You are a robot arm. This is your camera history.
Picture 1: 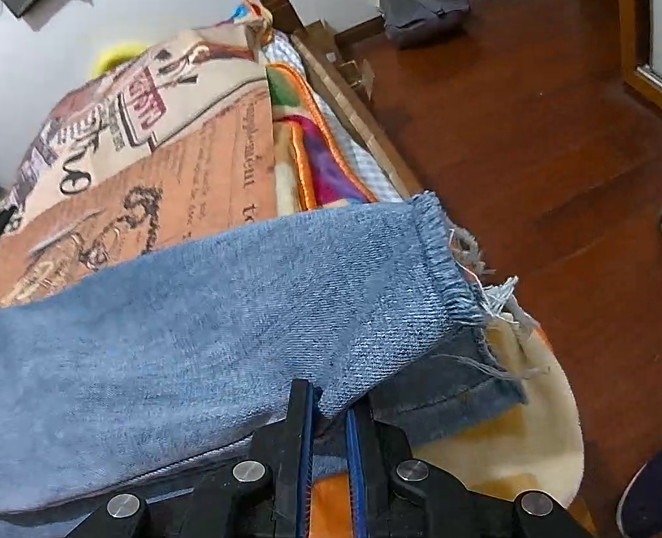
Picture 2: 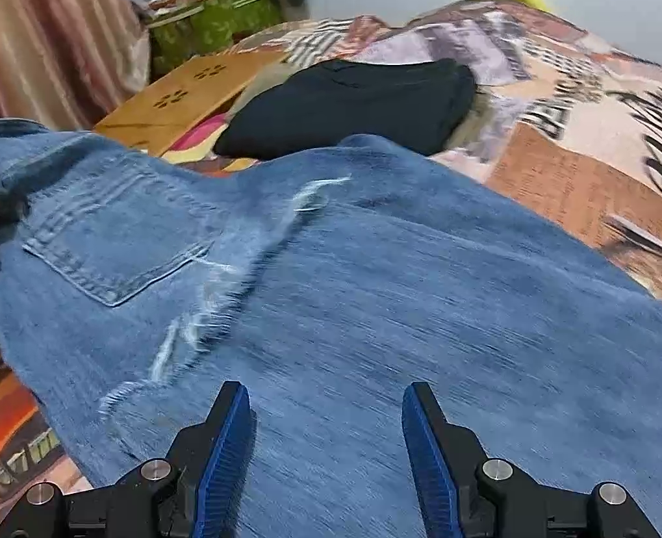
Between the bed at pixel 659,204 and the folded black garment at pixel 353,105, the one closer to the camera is the bed.
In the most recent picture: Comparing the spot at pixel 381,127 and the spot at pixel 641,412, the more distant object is the spot at pixel 381,127.
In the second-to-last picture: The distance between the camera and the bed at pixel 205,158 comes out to 342mm.
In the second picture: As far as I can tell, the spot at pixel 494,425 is 115mm from the camera.
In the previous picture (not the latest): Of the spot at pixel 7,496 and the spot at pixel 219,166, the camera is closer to the spot at pixel 7,496.
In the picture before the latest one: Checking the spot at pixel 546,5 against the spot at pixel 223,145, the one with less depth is the spot at pixel 223,145.
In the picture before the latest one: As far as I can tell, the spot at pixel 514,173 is 857mm from the camera.
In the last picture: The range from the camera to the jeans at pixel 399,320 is 141mm.
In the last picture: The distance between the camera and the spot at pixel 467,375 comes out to 127mm.
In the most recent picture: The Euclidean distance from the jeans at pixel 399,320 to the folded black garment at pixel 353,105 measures 303mm.
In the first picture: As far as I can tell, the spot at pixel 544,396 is 187mm from the camera.
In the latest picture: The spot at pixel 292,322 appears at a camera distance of 149mm.
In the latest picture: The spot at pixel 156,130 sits 655mm from the camera.
